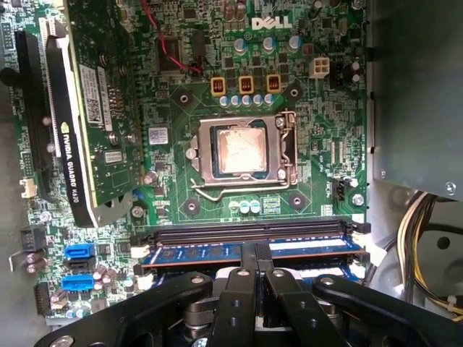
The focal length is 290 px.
If the white sticker at x=89, y=81 started tipping sideways toward the processor socket at x=235, y=151, which side of the white sticker at x=89, y=81, left or right as the camera sees it, would need a brace? Answer: right
From the camera, which is not to the right of the other, the white sticker at x=89, y=81 or the processor socket at x=235, y=151? Answer: the white sticker
Moving at the same steady speed straight from the camera, which could the gripper reach first, the processor socket at x=235, y=151 or the white sticker at x=89, y=81? Answer: the white sticker
Scanning upward from the bottom edge of the image, which of the processor socket at x=235, y=151 or the white sticker at x=89, y=81 do you hit first? Answer: the processor socket
